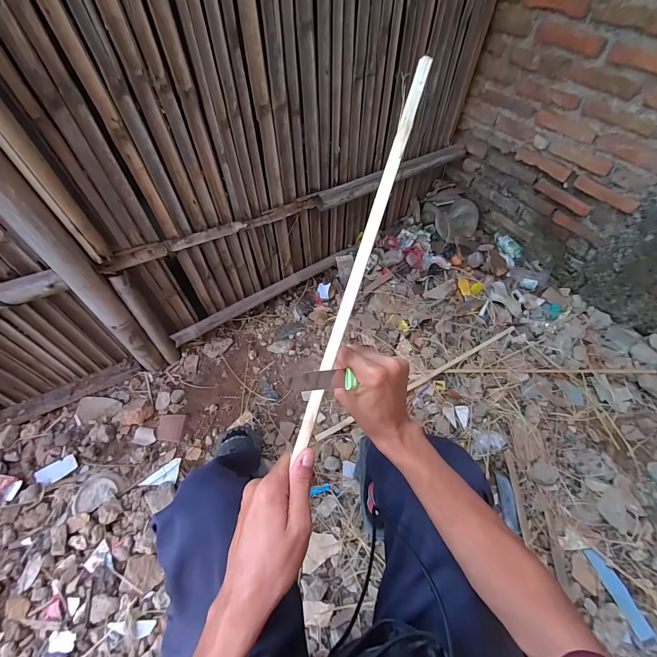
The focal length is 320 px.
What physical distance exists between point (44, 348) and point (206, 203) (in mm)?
674

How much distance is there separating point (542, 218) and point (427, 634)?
59.14 inches

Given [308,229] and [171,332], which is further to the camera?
[308,229]

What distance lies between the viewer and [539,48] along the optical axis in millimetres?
1131

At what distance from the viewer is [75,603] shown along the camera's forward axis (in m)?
0.778

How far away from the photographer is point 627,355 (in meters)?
1.200

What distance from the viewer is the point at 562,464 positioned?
985mm

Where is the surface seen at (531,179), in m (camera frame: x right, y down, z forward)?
(0.843, -0.619, 1.323)

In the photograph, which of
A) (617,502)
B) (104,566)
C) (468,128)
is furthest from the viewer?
(468,128)

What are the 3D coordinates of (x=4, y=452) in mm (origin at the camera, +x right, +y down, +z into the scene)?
(-998, 380, 980)

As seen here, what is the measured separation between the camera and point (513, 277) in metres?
1.420

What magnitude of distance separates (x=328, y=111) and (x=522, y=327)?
1.057 meters

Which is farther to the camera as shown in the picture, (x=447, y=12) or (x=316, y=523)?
(x=447, y=12)

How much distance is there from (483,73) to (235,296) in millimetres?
1339

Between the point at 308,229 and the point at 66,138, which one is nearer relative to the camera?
the point at 66,138

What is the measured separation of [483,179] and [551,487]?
1.304 m

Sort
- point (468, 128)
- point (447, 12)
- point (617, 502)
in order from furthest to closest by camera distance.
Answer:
point (468, 128) > point (447, 12) > point (617, 502)

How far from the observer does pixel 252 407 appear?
1.084 metres

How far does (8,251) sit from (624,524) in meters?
1.734

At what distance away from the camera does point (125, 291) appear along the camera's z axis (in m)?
0.901

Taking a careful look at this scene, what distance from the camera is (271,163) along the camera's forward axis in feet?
3.182

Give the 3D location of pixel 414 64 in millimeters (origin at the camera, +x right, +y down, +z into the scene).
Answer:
(278, -854, 1032)

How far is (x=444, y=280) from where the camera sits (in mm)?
1339
